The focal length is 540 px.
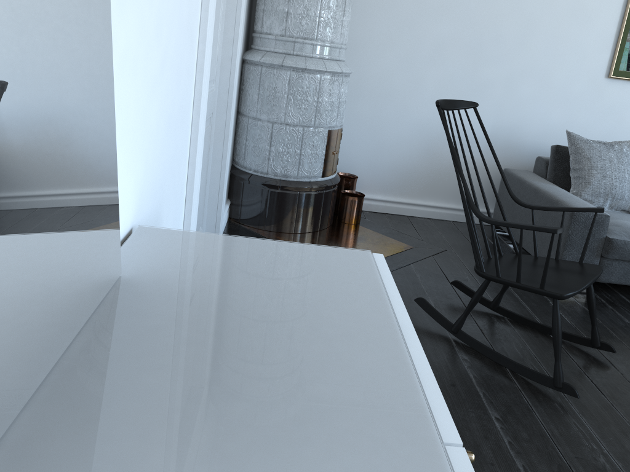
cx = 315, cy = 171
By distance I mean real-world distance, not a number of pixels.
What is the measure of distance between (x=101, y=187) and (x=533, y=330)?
2307 millimetres

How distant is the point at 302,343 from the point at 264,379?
0.88 m

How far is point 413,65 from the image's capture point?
12.7 feet

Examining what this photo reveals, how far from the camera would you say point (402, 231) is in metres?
3.74

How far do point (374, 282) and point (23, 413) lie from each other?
5.93m

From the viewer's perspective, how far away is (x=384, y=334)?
30.6ft

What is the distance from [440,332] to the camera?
242cm

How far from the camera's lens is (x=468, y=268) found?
3.22 meters

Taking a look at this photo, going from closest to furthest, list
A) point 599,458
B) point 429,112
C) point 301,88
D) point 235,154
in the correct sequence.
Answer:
point 599,458, point 301,88, point 235,154, point 429,112

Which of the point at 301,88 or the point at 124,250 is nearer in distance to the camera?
the point at 301,88

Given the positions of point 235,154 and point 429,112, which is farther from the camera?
point 429,112

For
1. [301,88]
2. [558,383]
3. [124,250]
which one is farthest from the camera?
[124,250]

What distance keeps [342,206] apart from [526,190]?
3.98 ft

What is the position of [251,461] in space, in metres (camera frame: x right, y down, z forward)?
(-1.00, 4.55, 8.50)

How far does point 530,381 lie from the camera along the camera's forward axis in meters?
2.13

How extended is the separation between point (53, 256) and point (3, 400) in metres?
0.17

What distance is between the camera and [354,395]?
8967 mm

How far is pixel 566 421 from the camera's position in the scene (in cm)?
191

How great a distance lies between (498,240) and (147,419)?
7949 mm

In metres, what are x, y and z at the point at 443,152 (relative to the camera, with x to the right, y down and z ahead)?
(0.96, -0.14, 4.03)

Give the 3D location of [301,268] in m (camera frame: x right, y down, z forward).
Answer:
(-0.25, 1.78, 9.98)

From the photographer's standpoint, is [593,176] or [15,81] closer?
[15,81]

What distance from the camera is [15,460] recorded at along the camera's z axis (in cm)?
784
